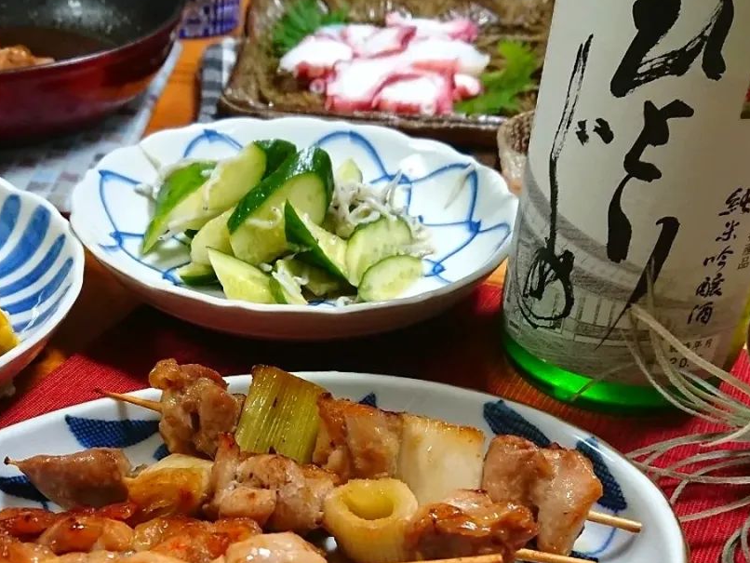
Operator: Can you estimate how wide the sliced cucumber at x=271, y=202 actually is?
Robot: 2.3 centimeters
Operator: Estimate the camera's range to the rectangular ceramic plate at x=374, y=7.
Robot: 62.0 centimeters
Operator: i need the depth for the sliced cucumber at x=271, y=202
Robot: 40.8 centimeters
